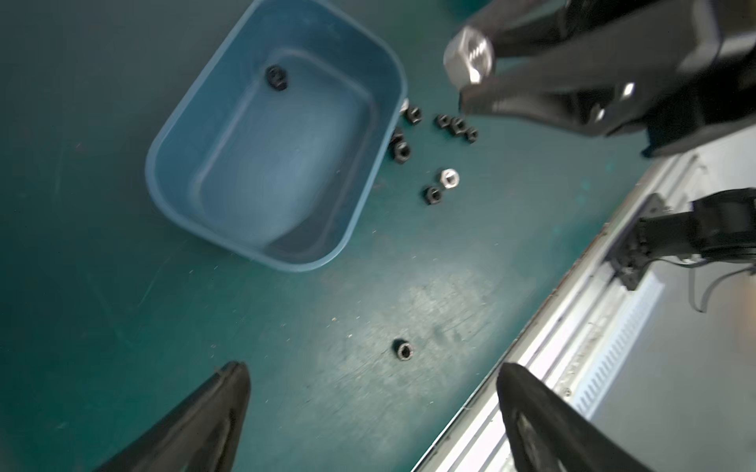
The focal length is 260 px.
Q: If you scanned the image starting at its left edge, which would you reach last, the black nut at (274, 72) or the shiny silver nut at (468, 54)?
A: the shiny silver nut
Q: Does the shiny silver nut at (468, 54) fail to be farther from the lens than the black nut at (274, 72)?
A: yes
Q: In the picture, if the shiny silver nut at (468, 54) slid a little to the left, would the sideways gap between the shiny silver nut at (468, 54) and the black nut at (274, 72) widen?
A: no
